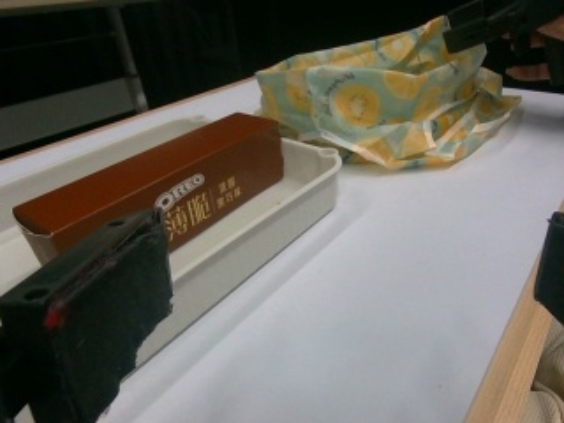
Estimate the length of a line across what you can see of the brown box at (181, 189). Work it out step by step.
Real size ≈ 18.6 cm
Endpoints: (35, 252), (280, 148)
Apparent size = √((280 − 35)² + (252 − 148)²) = 266 px
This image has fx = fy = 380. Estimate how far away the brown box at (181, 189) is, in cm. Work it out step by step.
Distance = focal length × real size / apparent size = 380 × 18.6 / 266 = 26.6 cm
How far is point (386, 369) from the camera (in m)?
0.19
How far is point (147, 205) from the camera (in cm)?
24.1
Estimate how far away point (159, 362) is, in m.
0.20
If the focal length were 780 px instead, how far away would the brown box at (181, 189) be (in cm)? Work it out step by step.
Distance = focal length × real size / apparent size = 780 × 18.6 / 266 = 54.5 cm
